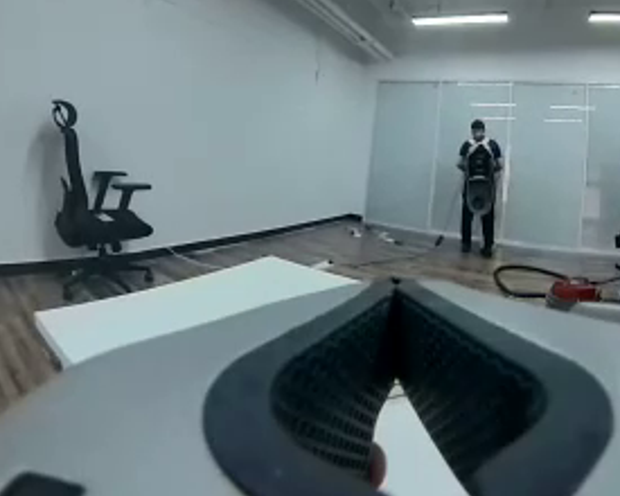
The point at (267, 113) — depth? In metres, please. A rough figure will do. 3.4 m.
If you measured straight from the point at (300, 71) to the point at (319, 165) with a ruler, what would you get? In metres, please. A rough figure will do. 1.2 m.
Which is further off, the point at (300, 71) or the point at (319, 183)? The point at (319, 183).
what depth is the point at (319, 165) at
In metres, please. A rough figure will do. 4.2 m.
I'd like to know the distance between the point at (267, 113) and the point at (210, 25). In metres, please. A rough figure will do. 1.1 m.
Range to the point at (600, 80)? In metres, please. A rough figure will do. 2.9 m.
